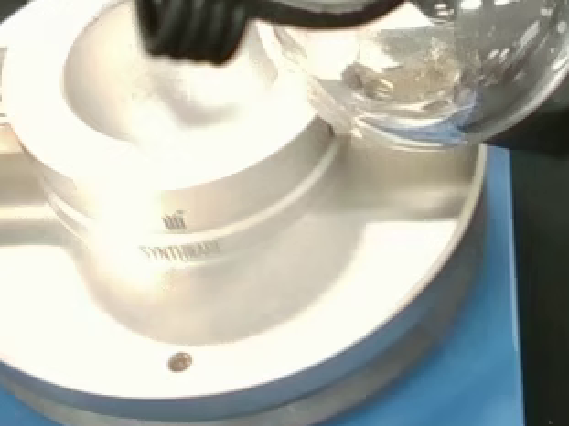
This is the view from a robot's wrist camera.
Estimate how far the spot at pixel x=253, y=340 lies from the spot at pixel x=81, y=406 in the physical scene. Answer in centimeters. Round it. About 4 cm
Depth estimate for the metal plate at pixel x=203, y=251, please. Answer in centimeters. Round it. About 25 cm
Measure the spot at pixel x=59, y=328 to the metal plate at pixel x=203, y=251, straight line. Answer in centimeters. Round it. About 4 cm
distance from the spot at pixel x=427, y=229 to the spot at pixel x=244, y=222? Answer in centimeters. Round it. About 4 cm
